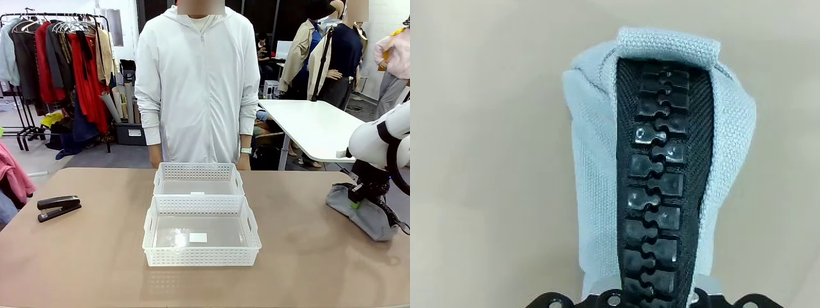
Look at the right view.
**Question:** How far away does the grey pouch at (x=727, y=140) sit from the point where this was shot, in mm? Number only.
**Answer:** 104

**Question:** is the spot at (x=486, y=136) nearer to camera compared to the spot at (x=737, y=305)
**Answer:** No

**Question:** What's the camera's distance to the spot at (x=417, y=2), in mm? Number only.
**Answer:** 172

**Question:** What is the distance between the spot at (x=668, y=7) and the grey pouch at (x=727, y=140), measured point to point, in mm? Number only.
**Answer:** 89

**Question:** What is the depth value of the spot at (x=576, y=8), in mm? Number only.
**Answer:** 169

